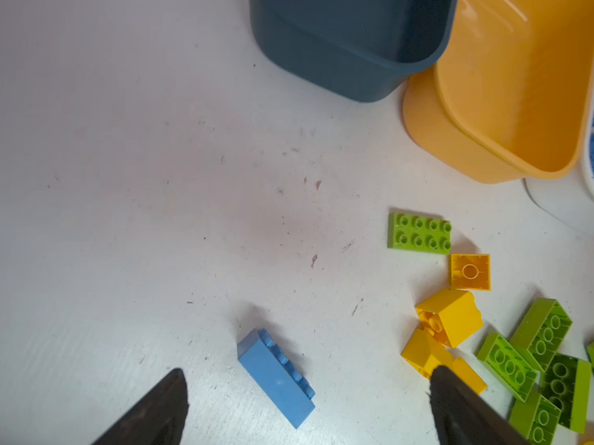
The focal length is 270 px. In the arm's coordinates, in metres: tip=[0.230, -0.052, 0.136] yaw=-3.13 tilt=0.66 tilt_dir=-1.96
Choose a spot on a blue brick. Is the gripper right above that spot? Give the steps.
Blue brick: pixel (264, 361)
Going straight down, the gripper lands at: (256, 322)
Gap right in the picture: about 0.002 m
Gap up in the picture: about -0.020 m
Picture right, in the arm's axes = (cos(yaw), sin(yaw)) = (cos(-3.13), sin(-3.13)) = (-1.000, -0.012)
Picture up, in the arm's axes = (-sin(yaw), cos(yaw)) = (0.012, -1.000)
Move = gap right * picture right + gap up * picture up = 0.002 * (-1.000, -0.012) + (-0.020) * (0.012, -1.000) = (-0.002, 0.020) m
New position = tip + move = (0.230, -0.052) + (-0.002, 0.020) = (0.228, -0.032) m
Length of the move = sqrt((-0.002)^2 + 0.020^2) = 0.02010 m
Lined up (within 0.02 m)? 0.02010 >= 0.02, so no
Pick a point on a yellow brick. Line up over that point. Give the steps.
Yellow brick: pixel (449, 314)
Going straight down, the gripper lands at: (256, 322)
Gap right in the picture: about 0.160 m
Gap up in the picture: about 0.002 m
Picture right, in the arm's axes = (cos(yaw), sin(yaw)) = (cos(-3.13), sin(-3.13)) = (-1.000, -0.012)
Picture up, in the arm's axes = (-sin(yaw), cos(yaw)) = (0.012, -1.000)
Move = gap right * picture right + gap up * picture up = 0.160 * (-1.000, -0.012) + 0.002 * (0.012, -1.000) = (-0.160, -0.004) m
New position = tip + move = (0.230, -0.052) + (-0.160, -0.004) = (0.070, -0.056) m
Length of the move = sqrt((-0.160)^2 + (-0.004)^2) = 0.160 m
Already lined up (within 0.02 m)? 0.160 >= 0.02, so no
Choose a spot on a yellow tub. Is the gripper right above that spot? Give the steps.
Yellow tub: pixel (497, 110)
Going straight down, the gripper lands at: (256, 322)
Gap right in the picture: about 0.265 m
Gap up in the picture: about 0.206 m
Picture right, in the arm's axes = (cos(yaw), sin(yaw)) = (cos(-3.13), sin(-3.13)) = (-1.000, -0.012)
Picture up, in the arm's axes = (-sin(yaw), cos(yaw)) = (0.012, -1.000)
Move = gap right * picture right + gap up * picture up = 0.265 * (-1.000, -0.012) + 0.206 * (0.012, -1.000) = (-0.263, -0.209) m
New position = tip + move = (0.230, -0.052) + (-0.263, -0.209) = (-0.033, -0.261) m
Length of the move = sqrt((-0.263)^2 + (-0.209)^2) = 0.336 m
Lined up (within 0.02 m)? 0.336 >= 0.02, so no
